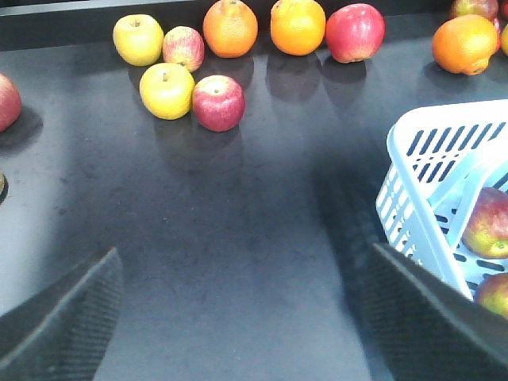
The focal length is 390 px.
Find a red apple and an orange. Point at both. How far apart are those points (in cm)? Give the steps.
Red apple: pixel (184, 45), depth: about 61.9 cm
Orange: pixel (230, 23), depth: about 62.7 cm
Gap in the image plane: about 8.1 cm
Depth gap = 62.7 - 61.9 = 0.8 cm
Straight-line distance = sqrt(gap in the image plane^2 + depth gap^2) = sqrt(8.1^2 + 0.8^2) = 8.1 cm
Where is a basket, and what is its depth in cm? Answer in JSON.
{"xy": [427, 206], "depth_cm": 33.9}
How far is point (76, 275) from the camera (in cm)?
9.7
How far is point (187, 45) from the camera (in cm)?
62.1
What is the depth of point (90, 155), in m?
0.563
